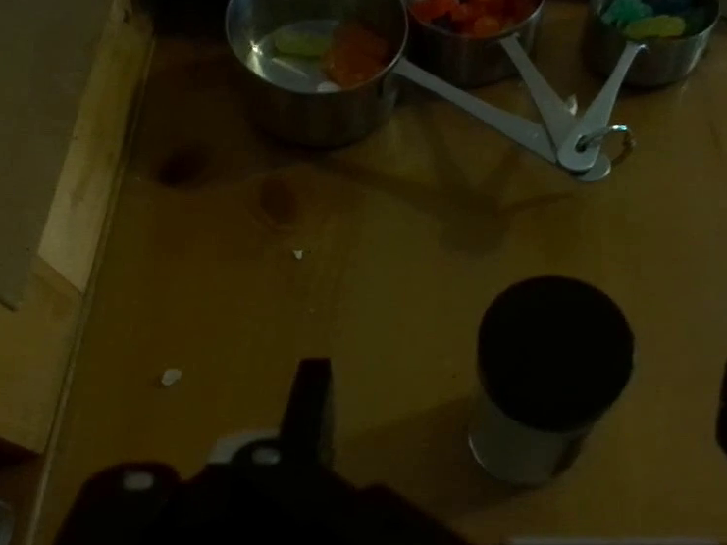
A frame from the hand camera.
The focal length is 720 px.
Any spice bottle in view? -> Yes
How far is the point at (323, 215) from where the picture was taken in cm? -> Roughly 34.1 centimetres
